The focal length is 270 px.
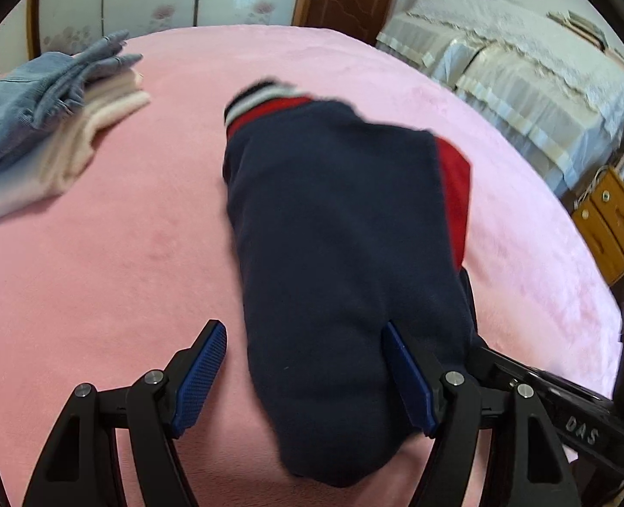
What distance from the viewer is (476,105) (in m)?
0.872

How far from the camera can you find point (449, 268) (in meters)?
0.120

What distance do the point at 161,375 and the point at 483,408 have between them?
101 mm

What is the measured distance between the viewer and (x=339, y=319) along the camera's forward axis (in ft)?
0.328

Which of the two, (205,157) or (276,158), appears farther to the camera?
(205,157)

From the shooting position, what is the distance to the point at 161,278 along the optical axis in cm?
13.1

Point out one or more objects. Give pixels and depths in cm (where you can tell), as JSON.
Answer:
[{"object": "covered sofa", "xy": [518, 71]}, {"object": "pink bed", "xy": [85, 265], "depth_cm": 12.2}, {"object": "yellow cabinet", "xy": [613, 222]}]

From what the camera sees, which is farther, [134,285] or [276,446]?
[134,285]

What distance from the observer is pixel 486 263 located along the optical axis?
0.656 feet

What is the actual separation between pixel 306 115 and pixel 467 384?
0.506ft

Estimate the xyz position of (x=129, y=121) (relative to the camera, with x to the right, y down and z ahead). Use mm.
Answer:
(-217, -160, 235)

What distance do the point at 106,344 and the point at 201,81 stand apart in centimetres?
38.5

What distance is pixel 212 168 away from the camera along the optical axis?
0.633ft

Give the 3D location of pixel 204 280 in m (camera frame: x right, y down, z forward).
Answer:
(-0.059, 0.014, 0.137)

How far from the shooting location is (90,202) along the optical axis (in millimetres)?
154

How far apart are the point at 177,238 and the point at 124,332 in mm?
66

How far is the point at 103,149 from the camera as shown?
0.199 metres

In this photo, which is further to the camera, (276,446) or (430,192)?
(430,192)
